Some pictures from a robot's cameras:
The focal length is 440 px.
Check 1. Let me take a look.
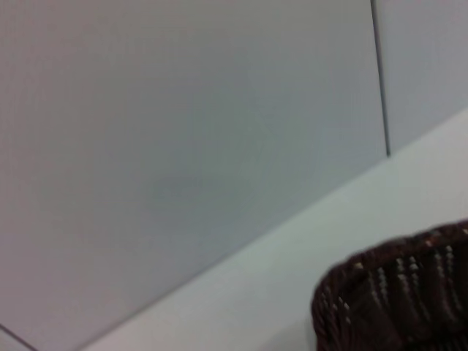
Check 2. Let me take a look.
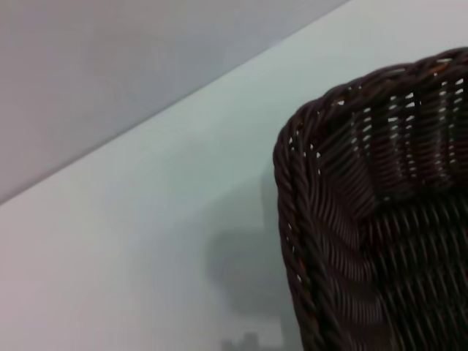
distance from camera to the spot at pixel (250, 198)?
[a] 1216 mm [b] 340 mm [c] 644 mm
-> b
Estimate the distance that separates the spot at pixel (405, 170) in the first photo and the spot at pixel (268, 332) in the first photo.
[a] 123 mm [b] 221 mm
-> b
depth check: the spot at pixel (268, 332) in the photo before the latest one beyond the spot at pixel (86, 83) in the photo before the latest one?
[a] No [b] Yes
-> b
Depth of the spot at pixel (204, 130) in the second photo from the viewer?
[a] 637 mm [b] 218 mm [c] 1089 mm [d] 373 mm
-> d
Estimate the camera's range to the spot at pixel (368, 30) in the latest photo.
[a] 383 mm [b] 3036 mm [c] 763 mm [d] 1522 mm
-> a
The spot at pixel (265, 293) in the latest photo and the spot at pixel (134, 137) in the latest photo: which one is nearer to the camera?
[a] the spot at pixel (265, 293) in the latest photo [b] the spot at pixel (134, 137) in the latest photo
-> a
